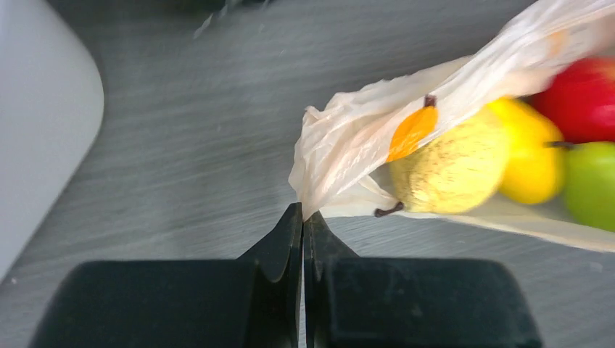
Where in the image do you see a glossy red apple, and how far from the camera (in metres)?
[584,98], 0.223 metres

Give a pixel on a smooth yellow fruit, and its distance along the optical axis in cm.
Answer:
(533, 163), 22.5 cm

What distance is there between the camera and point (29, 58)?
208mm

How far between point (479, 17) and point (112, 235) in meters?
0.356

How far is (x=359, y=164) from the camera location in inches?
4.74

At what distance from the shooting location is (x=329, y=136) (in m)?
0.129

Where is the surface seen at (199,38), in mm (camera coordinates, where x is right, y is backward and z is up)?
(-82, -235, 103)

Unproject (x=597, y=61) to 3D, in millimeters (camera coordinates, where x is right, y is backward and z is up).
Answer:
(209, -223, 81)

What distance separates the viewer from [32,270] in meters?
0.208

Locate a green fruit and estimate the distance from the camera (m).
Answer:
(591,185), 0.220 m

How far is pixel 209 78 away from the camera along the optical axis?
0.236 metres

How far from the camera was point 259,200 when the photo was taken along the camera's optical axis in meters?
0.240

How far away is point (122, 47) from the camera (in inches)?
8.82

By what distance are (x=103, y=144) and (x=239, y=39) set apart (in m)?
0.126

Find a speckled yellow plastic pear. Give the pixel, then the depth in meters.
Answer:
(453, 170), 0.178 meters

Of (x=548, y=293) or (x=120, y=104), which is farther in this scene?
(x=548, y=293)

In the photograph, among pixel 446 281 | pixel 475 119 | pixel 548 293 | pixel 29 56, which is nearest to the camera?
pixel 446 281

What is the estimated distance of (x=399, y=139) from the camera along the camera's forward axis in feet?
0.387

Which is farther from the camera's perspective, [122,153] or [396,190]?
[122,153]

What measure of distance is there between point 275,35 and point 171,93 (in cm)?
9.3

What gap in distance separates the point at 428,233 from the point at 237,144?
176 mm
